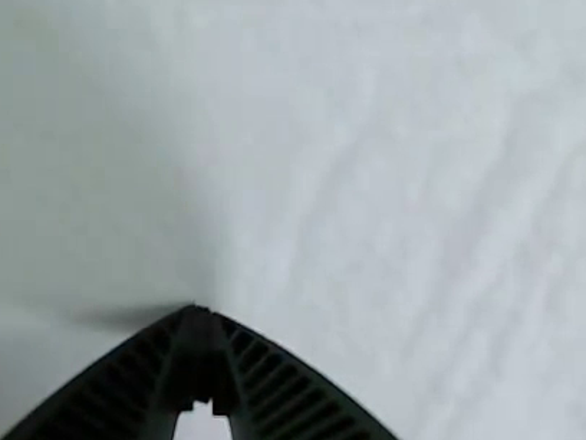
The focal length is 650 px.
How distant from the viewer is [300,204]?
11.3 cm

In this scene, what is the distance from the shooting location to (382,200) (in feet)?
0.38

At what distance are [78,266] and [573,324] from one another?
95 mm

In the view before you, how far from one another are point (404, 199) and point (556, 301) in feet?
0.12

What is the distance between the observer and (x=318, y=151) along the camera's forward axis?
109mm

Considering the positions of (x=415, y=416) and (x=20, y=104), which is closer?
(x=20, y=104)

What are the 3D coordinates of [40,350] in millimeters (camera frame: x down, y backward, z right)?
(25, -122, -49)

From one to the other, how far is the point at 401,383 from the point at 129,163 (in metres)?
0.07

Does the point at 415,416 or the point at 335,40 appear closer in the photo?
the point at 335,40

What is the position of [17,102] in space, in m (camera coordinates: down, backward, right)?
(-0.018, -0.100, -0.043)

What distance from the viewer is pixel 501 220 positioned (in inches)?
4.66

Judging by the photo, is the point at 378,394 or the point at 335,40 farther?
the point at 378,394

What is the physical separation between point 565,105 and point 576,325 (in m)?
0.04

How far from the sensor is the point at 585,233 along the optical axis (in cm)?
12.1

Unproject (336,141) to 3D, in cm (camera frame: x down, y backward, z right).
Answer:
(-1.3, -10.9, 0.7)

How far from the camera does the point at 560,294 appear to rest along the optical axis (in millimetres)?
126

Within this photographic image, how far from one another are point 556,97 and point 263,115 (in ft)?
0.15

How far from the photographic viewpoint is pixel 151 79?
10.1 centimetres

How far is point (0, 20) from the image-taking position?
0.10 meters

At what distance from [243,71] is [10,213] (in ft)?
0.15

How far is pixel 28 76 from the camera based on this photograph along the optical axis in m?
0.10
